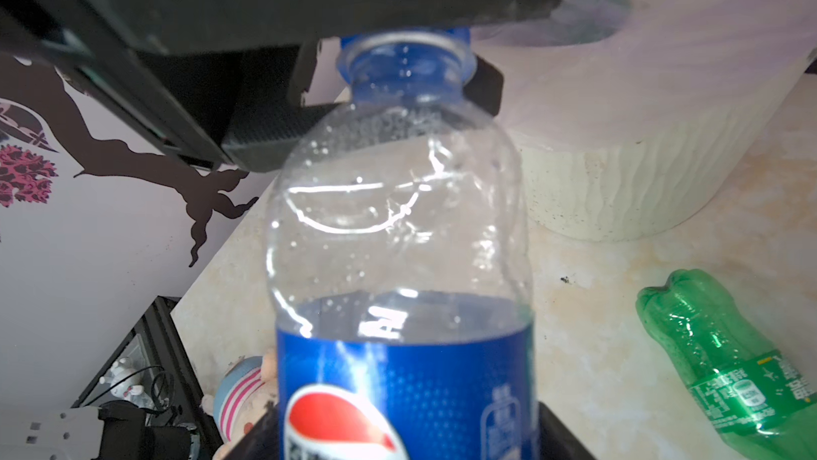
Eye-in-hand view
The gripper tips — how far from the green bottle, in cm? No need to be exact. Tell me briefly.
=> 27 cm, roughly.
